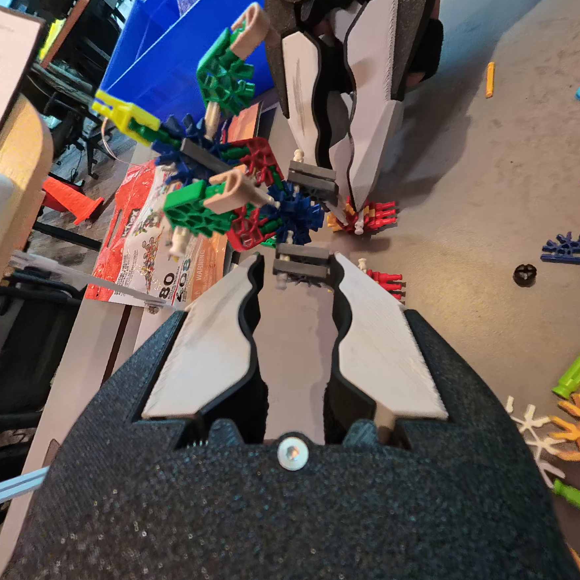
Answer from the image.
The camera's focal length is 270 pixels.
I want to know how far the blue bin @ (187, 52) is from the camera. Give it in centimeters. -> 28.0 cm or so.
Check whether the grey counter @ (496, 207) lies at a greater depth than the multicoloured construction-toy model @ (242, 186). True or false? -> true
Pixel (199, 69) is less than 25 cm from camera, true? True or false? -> true
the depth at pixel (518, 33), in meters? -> 0.168 m.
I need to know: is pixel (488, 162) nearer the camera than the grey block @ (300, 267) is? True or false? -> false
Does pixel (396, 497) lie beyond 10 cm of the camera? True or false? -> false
